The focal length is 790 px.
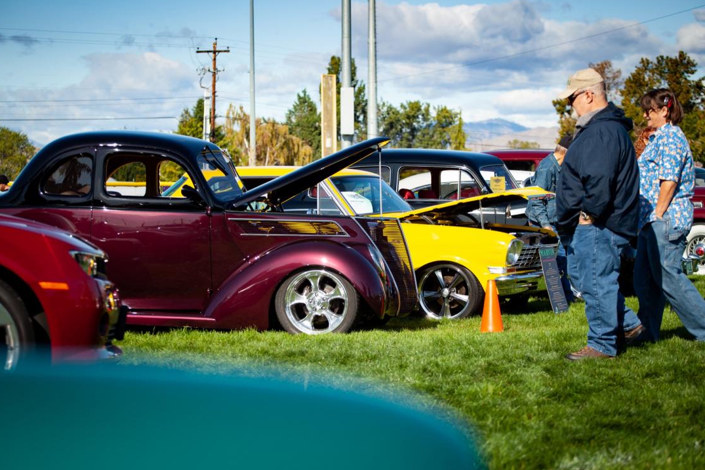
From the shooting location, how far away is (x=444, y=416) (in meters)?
2.25

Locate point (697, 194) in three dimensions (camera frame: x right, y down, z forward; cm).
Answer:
(651, -77, 1496)

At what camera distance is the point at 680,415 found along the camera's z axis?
13.6 ft

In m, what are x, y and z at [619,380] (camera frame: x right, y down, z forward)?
(1.66, 0.90, 4.95)

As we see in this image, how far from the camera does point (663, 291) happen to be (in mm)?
6107

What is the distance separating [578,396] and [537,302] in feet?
19.3

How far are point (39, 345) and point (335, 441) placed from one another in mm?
2449

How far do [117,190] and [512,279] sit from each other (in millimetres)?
4223

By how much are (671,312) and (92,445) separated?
25.9 feet

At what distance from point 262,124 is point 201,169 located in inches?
2420

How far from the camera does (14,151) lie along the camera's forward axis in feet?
241

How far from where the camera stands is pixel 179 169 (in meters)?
7.74

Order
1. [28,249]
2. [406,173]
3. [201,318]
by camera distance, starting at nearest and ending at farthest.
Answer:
[28,249] → [201,318] → [406,173]

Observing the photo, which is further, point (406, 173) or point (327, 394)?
point (406, 173)

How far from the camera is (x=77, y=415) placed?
127cm

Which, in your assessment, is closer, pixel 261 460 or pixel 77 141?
pixel 261 460

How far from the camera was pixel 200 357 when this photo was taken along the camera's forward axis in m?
3.26

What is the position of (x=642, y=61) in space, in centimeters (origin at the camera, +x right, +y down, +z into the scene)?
(1691, -1009, 4633)

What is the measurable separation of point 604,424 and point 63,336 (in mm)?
2611

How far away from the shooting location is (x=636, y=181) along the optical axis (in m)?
5.41

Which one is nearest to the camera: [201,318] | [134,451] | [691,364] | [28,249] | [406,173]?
[134,451]

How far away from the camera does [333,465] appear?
1.28m

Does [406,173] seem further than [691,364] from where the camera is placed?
Yes
